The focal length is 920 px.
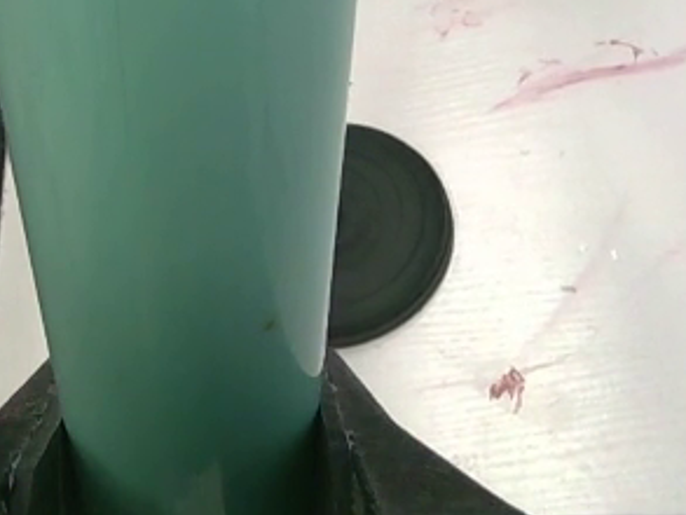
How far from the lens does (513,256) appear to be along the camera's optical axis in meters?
0.406

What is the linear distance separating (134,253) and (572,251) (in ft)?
1.128

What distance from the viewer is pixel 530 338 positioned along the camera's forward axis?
38.8 centimetres

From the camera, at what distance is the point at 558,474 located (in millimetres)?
361

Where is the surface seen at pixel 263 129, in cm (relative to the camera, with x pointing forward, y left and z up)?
(7.4, 0.7, 1.0)

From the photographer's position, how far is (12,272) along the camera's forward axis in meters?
0.440

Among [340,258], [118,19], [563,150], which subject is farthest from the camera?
[563,150]

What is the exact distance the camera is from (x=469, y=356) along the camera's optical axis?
38.8cm

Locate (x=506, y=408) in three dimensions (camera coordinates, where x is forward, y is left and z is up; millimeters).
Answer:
(376, -64, -60)

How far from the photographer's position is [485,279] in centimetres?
40.2

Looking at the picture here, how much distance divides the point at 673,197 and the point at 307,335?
34.5cm

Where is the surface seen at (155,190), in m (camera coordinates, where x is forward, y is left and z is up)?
(0.074, 0.015, 0.005)

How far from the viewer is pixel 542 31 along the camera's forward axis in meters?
0.459

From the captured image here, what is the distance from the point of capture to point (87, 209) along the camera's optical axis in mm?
76

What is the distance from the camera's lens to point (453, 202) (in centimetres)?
42.2

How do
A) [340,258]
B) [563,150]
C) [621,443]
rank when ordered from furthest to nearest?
1. [563,150]
2. [340,258]
3. [621,443]

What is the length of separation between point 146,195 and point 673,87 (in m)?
0.401

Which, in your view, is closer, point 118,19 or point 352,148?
point 118,19

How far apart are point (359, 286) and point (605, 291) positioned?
3.97 inches

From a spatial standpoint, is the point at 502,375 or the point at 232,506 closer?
the point at 232,506

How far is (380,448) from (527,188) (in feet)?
1.093

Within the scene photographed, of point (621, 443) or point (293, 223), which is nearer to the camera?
point (293, 223)

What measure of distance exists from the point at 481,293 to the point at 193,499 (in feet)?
1.006
